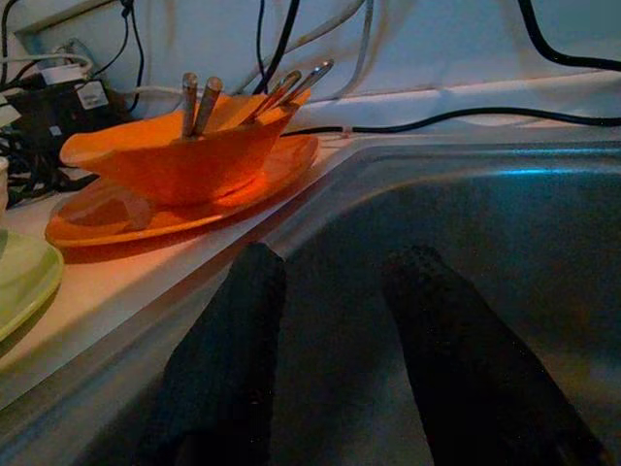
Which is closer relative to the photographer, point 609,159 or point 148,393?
point 148,393

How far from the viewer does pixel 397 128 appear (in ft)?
1.24

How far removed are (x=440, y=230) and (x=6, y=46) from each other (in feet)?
2.50

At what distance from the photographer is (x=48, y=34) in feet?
2.10

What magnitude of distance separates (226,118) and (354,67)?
5.48 inches

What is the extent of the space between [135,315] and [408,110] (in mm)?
304

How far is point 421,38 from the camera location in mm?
348

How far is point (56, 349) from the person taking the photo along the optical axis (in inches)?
6.70

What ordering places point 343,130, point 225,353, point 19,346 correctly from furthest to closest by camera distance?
1. point 343,130
2. point 19,346
3. point 225,353

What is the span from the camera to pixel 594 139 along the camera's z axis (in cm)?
27.4

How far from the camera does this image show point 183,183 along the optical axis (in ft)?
0.87

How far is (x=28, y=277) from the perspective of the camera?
220mm

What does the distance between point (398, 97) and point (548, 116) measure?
13.3 cm

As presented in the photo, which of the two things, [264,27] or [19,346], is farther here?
[264,27]

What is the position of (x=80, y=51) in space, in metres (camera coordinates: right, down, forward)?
(-0.371, -0.278, 0.618)

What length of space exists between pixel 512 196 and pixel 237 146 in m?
0.19

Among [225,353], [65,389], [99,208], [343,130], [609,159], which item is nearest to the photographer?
[225,353]

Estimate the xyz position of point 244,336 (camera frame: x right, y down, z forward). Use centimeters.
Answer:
(-1.2, 1.9, 6.8)

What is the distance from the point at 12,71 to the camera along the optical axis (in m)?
0.57

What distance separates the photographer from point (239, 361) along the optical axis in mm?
63

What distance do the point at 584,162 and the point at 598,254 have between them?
2.38 inches

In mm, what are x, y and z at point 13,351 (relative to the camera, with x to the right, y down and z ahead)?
(-136, 58, 175)

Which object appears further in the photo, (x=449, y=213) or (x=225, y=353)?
(x=449, y=213)
